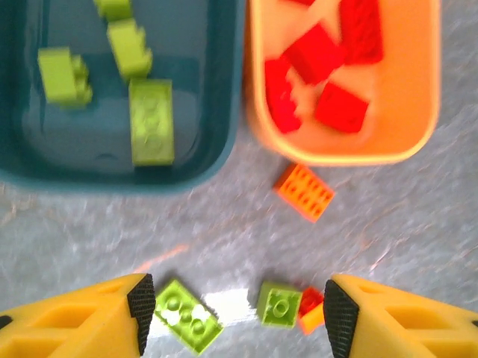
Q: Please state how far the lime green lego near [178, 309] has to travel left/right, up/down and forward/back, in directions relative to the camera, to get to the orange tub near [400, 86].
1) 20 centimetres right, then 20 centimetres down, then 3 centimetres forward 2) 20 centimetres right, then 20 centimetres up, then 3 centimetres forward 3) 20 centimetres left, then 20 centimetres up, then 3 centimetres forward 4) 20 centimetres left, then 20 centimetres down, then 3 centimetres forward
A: 2)
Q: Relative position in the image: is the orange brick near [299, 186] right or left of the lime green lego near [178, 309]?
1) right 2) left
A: 1)
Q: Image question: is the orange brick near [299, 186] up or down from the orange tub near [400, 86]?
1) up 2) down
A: 2)
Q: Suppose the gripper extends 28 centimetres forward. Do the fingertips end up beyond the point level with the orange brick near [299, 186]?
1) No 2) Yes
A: 2)
